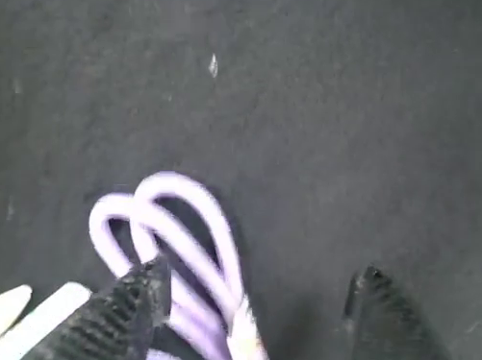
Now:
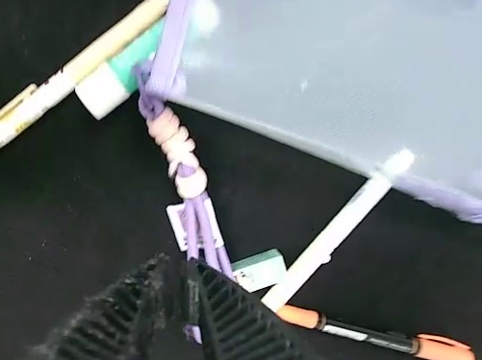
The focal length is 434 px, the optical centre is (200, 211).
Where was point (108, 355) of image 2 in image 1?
on the gripper
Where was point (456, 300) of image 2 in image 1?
out of view
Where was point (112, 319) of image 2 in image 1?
on the gripper
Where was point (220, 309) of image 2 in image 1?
on the gripper
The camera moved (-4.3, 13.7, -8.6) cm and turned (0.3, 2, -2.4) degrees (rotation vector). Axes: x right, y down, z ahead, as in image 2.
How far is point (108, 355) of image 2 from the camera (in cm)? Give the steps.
Same point in image 1: it moves with the camera, so can't triangulate
Depth by eye ≈ 9.3 cm
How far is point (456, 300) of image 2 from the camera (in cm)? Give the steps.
Same point in image 1: out of view, so can't triangulate
Depth by eye ≈ 29.4 cm
